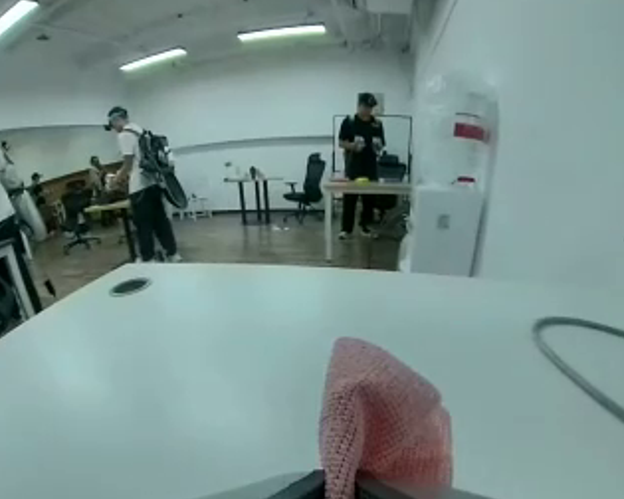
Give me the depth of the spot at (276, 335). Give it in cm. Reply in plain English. That's 28.6 cm.
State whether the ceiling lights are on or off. Switched on.
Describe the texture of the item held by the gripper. It has a bumpy, mesh-like weave.
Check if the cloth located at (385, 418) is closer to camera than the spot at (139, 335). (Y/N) Y.
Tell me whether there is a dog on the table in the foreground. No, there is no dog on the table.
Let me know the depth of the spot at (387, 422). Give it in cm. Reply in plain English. The camera is 9.8 cm from the spot at (387, 422).
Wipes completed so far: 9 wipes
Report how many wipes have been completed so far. 9 wipes
